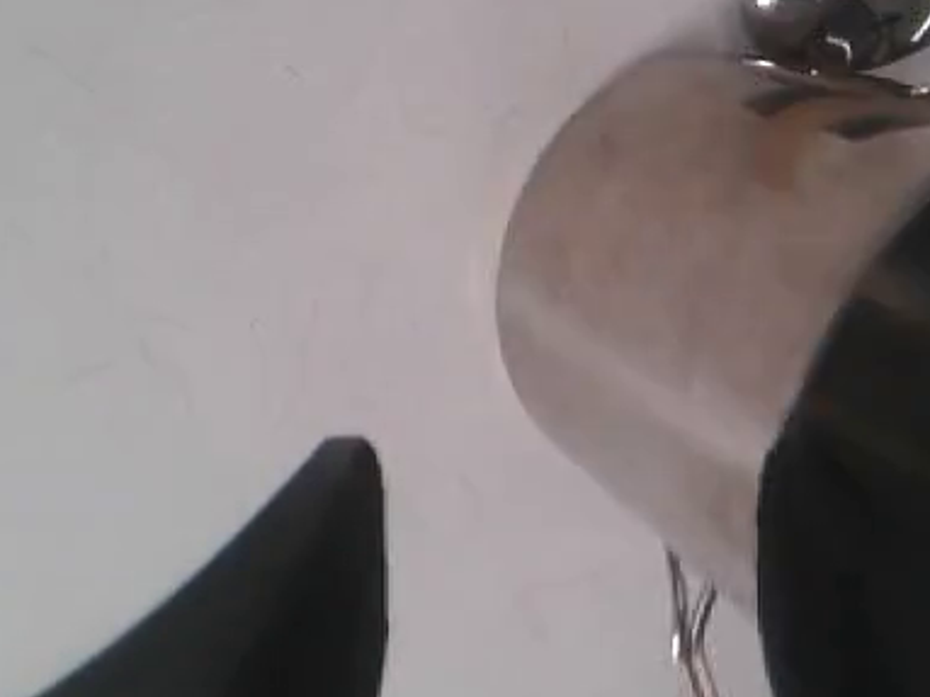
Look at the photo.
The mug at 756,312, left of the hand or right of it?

I'd say right.

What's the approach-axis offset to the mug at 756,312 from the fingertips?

Around 3.1 cm to go.

